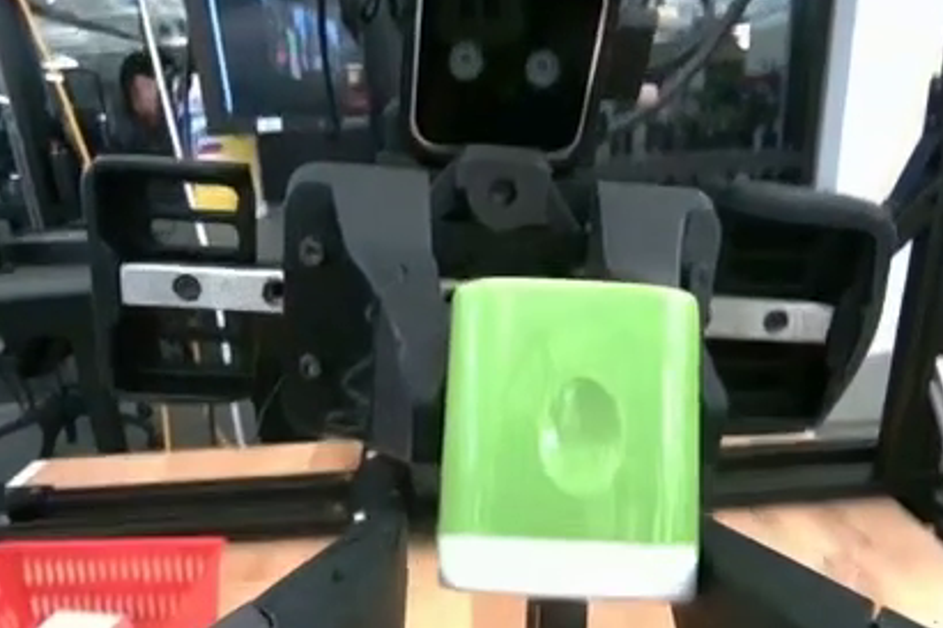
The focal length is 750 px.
Prompt: open gripper how much for the green plug charger?
Response: About 34 millimetres, judging by the image.

Prompt: How much distance separates the camera from the green plug charger?
Response: Estimated at 98 millimetres.

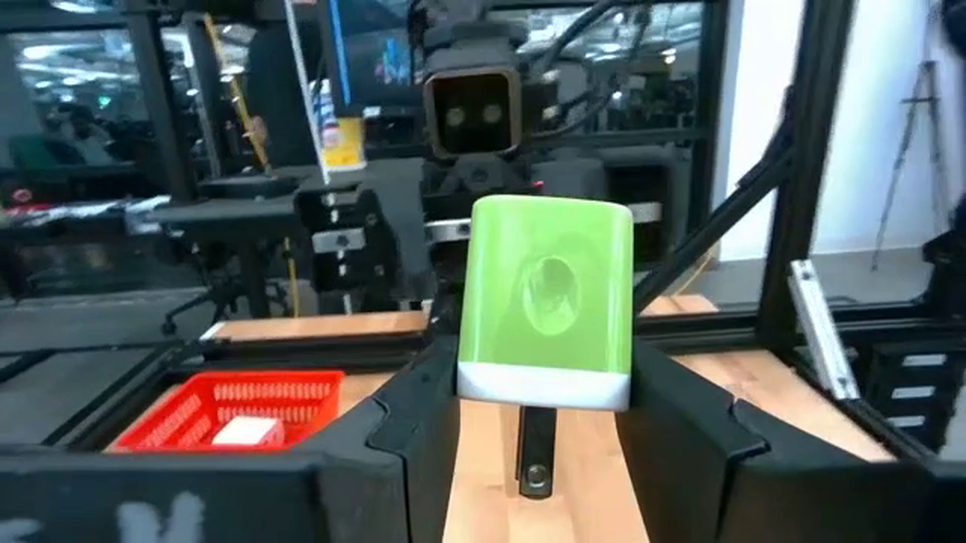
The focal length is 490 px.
Prompt: How much distance separates the camera from the green plug charger?
Response: Estimated at 86 millimetres.

